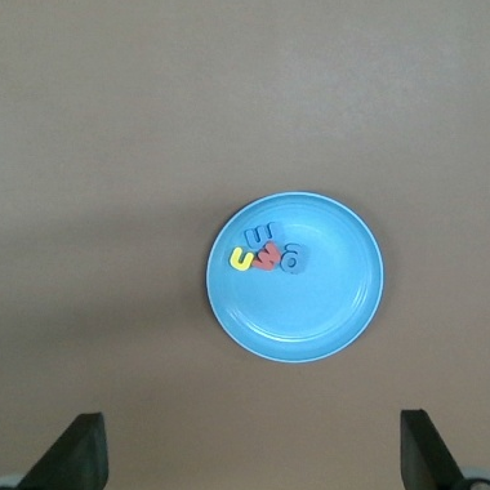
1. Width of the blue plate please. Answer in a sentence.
I'd put it at 19.7 cm.
